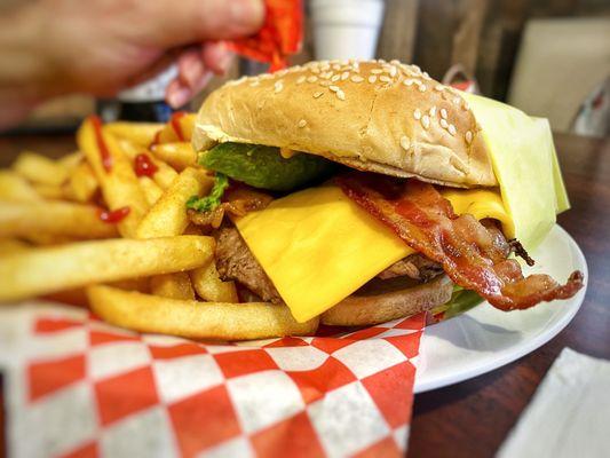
Before I do anything, I need to know how wide the hamburger is. -> 10.5 cm
How far is the beef patty from me, looking through this camera? -> 24.6 cm
Say how far the beef patty at pixel column 262, row 285 is from the french fry at pixel column 195, row 316. -> 3.9 cm
Hey, how wide's the french fry at pixel column 195, row 316? -> 1.2 cm
